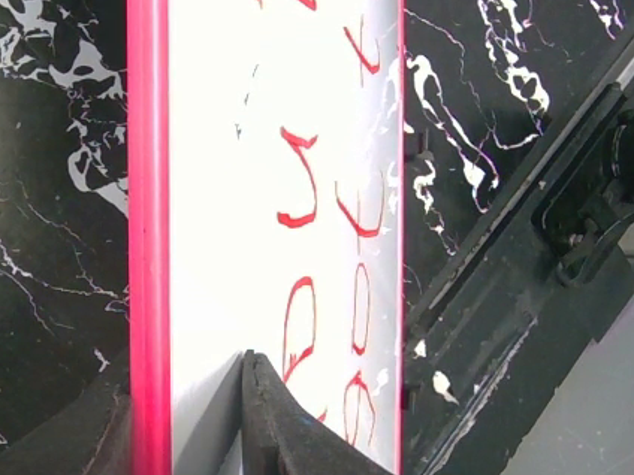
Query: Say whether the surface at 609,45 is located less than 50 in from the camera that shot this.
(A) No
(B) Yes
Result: B
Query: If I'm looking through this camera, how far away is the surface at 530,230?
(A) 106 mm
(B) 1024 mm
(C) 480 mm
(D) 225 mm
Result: C
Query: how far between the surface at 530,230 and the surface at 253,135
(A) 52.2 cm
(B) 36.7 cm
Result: B
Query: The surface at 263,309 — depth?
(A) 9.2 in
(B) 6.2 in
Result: B
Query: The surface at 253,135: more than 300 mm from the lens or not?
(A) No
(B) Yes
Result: A
